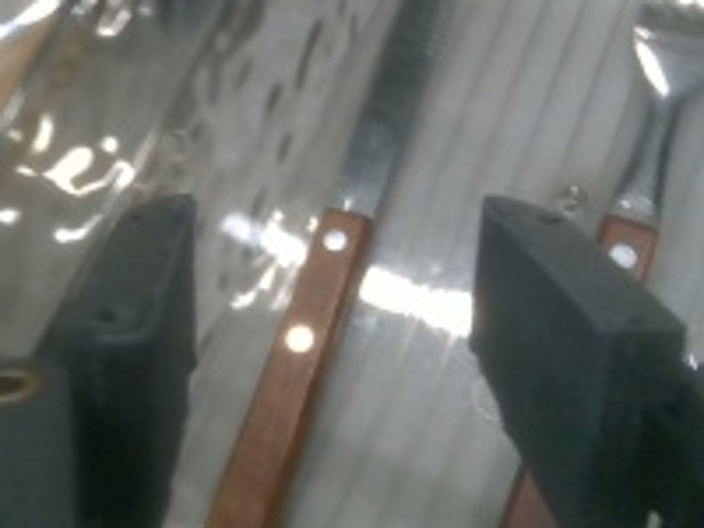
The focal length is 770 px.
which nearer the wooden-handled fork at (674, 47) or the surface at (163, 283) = the surface at (163, 283)
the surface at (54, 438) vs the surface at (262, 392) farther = the surface at (262, 392)
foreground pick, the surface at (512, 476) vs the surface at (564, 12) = the surface at (512, 476)
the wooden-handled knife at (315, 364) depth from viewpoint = 20.0 cm
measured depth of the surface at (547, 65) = 22.3 cm
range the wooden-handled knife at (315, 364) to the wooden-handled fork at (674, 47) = 13.2 cm
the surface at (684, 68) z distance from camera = 21.6 cm
